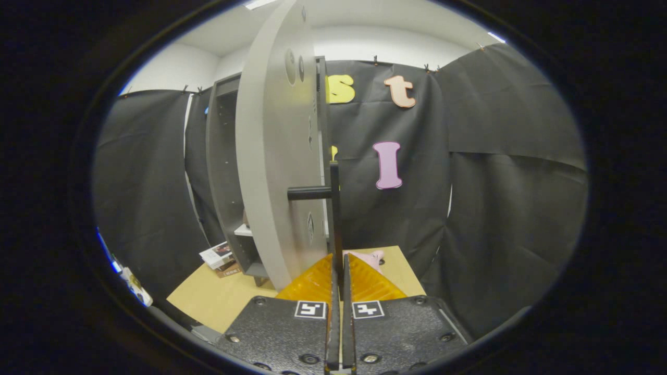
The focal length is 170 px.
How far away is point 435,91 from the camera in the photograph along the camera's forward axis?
797mm

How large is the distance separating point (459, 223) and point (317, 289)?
115.0cm

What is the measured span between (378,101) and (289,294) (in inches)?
43.10

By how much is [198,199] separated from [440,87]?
1.918 meters

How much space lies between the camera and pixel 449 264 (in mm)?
907

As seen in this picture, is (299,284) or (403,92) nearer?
(299,284)

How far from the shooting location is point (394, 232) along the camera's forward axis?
1034mm

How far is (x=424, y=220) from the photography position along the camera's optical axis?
3.301 feet

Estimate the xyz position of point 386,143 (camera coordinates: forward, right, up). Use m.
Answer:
(0.917, 0.282, 0.308)

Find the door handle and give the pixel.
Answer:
[335,208]

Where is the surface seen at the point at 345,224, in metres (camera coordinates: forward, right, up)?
(1.020, 0.042, -0.245)

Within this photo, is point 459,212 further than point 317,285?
Yes

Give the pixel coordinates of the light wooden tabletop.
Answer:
[219,297]

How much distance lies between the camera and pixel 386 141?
0.917 meters

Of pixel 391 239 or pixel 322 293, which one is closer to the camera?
pixel 322 293

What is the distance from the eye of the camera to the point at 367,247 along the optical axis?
1059 mm

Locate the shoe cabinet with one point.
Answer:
(225, 172)

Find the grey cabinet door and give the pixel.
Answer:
[273,156]

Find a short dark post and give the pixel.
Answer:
(310,193)

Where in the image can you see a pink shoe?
[371,259]

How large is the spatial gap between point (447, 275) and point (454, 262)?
15.6cm

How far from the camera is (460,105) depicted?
68.2cm

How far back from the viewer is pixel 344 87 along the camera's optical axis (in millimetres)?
874
